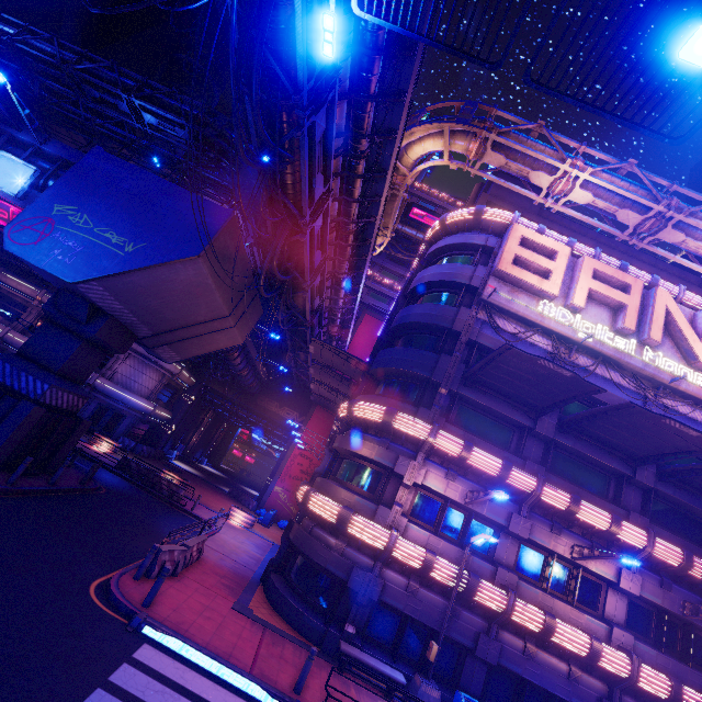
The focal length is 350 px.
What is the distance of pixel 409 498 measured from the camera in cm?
1557

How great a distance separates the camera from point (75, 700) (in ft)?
21.1

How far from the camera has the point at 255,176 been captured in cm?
2150

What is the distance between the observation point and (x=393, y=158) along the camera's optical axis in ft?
52.3

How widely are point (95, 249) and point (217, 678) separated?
1530 cm

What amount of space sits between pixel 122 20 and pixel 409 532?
232ft

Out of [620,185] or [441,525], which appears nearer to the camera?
[441,525]

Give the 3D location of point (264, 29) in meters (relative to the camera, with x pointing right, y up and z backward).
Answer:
(-2.05, 7.67, -8.36)

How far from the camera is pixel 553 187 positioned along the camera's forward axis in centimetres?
1884

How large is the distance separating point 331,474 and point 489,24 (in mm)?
17307

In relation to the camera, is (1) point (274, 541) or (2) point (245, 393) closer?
(1) point (274, 541)

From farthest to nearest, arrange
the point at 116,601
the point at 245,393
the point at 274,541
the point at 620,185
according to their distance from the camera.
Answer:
the point at 245,393 → the point at 274,541 → the point at 620,185 → the point at 116,601

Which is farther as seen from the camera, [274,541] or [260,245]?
[260,245]

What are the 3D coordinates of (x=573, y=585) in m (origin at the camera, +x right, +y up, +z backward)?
(9.53, -10.04, -15.05)

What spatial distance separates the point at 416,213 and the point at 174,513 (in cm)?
4916

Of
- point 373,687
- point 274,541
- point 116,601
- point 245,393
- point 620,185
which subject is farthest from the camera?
point 245,393

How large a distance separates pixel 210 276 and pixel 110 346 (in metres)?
6.29

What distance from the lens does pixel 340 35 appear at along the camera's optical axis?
10398 mm

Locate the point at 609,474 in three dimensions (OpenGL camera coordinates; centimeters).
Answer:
(1250, -597, -1698)

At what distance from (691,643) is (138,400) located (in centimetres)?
3989

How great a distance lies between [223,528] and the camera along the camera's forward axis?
23031mm

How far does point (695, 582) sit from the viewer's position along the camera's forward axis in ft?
49.4

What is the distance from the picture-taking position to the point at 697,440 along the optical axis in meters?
13.3
